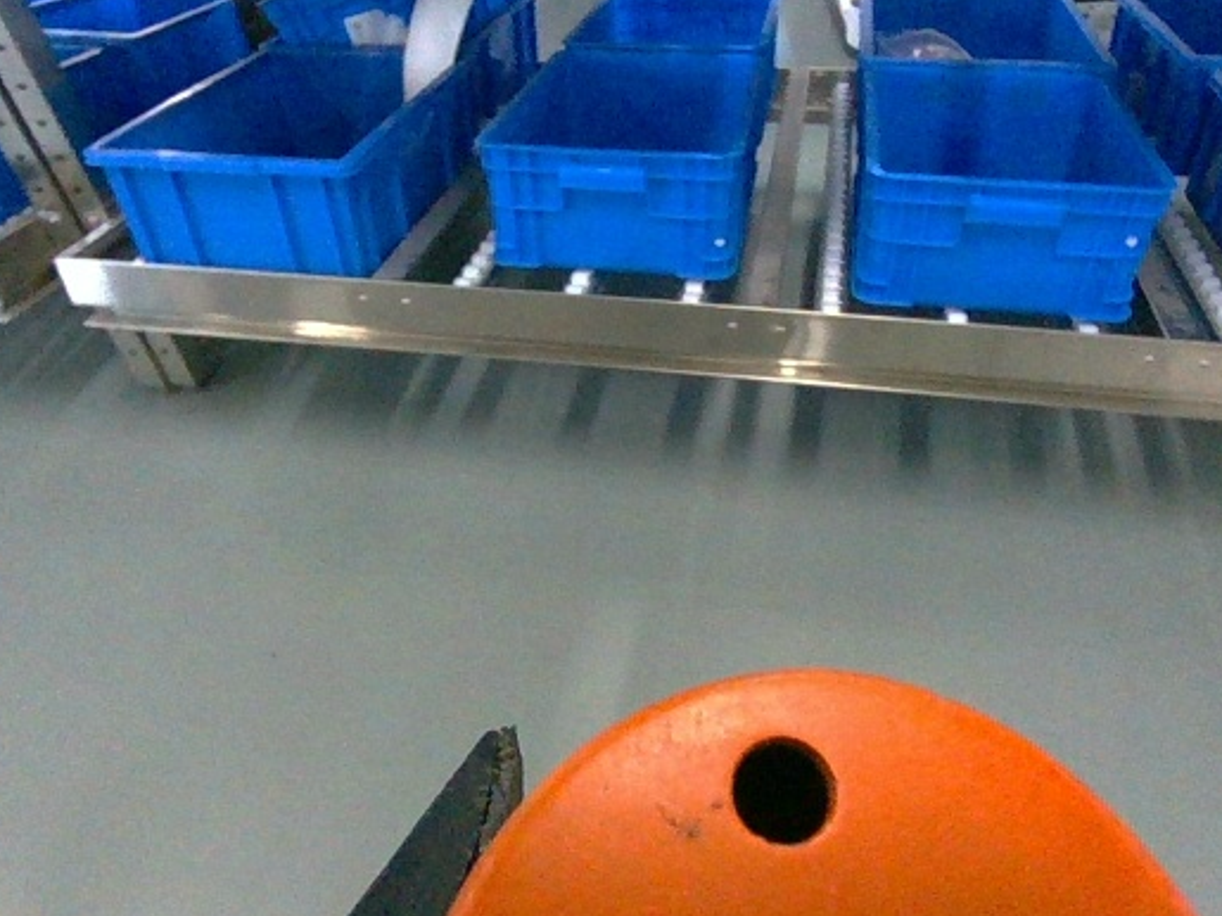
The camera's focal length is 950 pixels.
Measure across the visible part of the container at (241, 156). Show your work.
Physical size ≈ 51.6 cm
Opposite edges: (89, 150), (461, 166)
Size in the image = √((461 − 89)² + (166 − 150)²) = 372 px
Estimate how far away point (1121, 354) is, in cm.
107.1
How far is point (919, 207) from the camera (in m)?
1.073
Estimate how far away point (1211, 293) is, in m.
1.183
